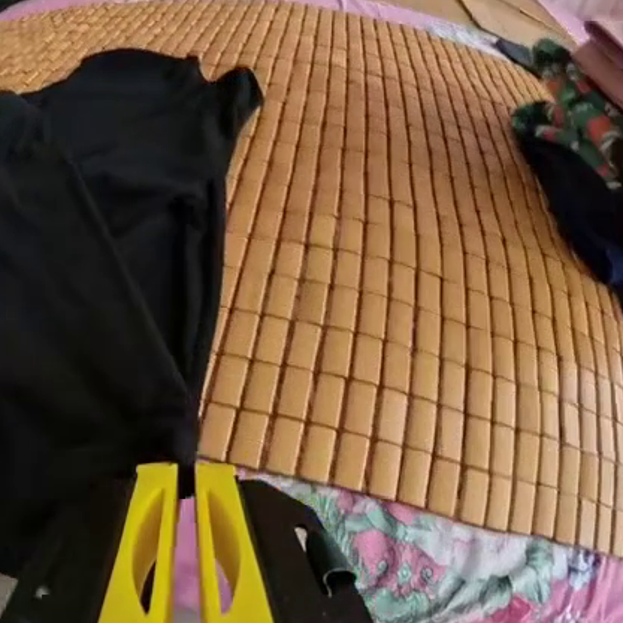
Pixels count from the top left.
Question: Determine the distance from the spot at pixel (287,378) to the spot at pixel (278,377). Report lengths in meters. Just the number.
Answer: 0.007

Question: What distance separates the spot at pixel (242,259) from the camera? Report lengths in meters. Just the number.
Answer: 0.336

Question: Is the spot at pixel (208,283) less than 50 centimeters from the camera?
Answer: Yes.

